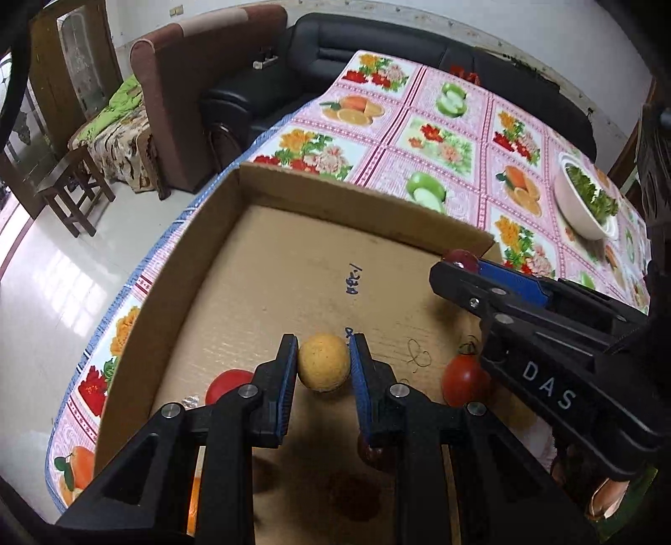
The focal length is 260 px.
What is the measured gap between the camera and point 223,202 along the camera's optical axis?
169 millimetres

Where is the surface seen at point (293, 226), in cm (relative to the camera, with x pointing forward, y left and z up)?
(18.9, 2.2, 3.6)

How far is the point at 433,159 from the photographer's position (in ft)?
0.819

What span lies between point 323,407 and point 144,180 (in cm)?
163.9

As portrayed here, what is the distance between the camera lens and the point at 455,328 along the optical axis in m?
0.160

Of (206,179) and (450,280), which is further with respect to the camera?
(206,179)

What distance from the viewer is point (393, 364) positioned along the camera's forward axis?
14.5cm

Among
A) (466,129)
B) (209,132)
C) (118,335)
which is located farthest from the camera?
(209,132)

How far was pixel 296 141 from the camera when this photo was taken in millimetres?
250

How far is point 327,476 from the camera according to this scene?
0.110 meters

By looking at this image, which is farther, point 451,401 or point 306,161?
point 306,161

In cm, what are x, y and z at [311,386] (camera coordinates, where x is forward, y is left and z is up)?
(10.9, 0.5, -5.0)

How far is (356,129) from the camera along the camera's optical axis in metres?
0.263

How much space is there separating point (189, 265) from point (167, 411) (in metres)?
0.104

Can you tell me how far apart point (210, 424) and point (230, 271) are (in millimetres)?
121

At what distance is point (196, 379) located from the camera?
131 millimetres

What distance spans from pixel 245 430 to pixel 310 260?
4.95 inches

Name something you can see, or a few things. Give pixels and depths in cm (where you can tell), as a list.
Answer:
- red fruit (226, 384)
- yellow fruit (323, 362): 10.8 cm
- box (176, 268): 13.7 cm
